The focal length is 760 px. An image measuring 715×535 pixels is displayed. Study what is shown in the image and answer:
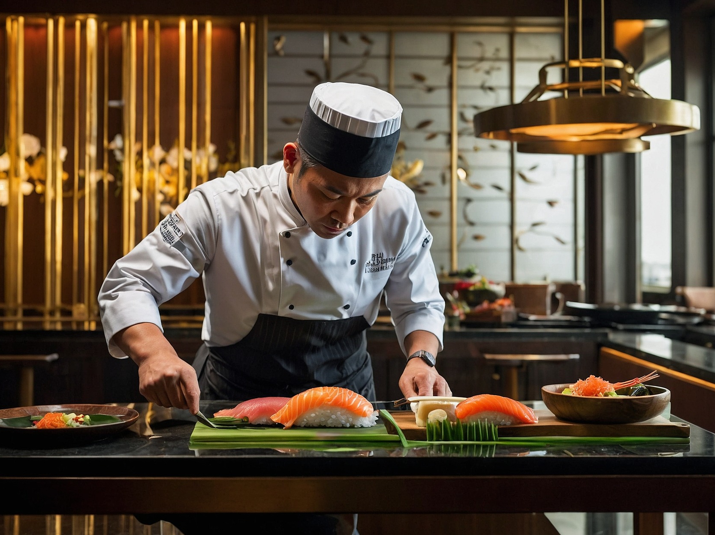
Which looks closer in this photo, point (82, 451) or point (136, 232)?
point (82, 451)

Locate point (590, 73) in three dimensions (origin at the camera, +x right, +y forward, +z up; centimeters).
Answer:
(198, 639, 165)

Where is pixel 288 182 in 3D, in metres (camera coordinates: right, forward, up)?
(-0.18, 1.99, 0.22)

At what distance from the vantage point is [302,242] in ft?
6.41

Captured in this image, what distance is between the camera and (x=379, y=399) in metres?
3.55

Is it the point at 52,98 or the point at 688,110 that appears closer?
the point at 688,110

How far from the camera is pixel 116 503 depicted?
4.13 feet

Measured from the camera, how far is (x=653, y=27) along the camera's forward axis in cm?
681

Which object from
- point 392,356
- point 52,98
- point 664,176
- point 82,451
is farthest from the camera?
point 664,176

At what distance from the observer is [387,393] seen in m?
3.60

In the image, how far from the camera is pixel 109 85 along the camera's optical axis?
632 cm

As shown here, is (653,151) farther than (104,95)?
Yes

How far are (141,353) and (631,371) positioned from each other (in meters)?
2.31

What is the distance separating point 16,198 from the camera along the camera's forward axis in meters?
6.27

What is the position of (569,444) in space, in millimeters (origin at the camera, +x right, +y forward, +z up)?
(389, 1392, -325)

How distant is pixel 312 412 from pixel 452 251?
5.27 meters

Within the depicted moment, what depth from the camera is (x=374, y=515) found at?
239 cm

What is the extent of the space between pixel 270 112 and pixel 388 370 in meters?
3.50

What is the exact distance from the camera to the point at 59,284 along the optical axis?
246 inches

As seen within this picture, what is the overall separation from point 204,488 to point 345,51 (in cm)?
576

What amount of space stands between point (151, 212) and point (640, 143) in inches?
175

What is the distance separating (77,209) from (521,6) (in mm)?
4109

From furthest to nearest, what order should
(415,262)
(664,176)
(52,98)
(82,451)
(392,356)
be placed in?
(664,176), (52,98), (392,356), (415,262), (82,451)
